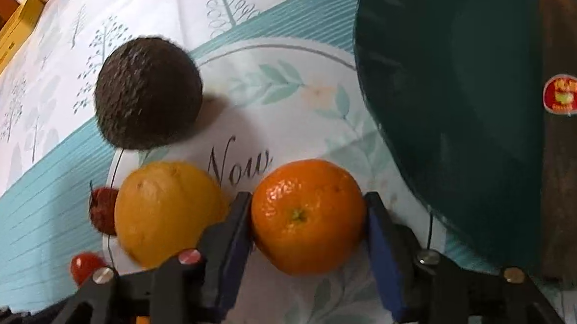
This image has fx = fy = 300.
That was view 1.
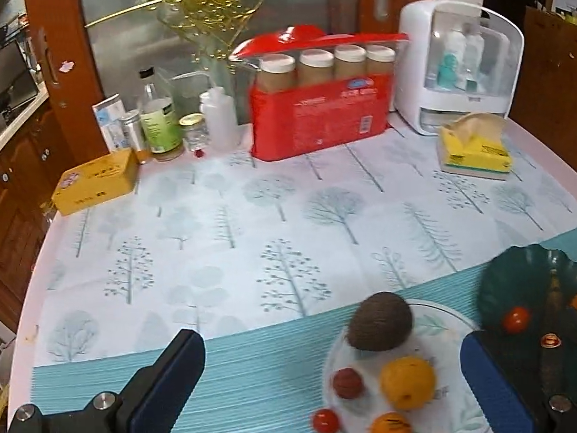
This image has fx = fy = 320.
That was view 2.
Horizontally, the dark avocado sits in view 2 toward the right.
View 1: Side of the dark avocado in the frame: left.
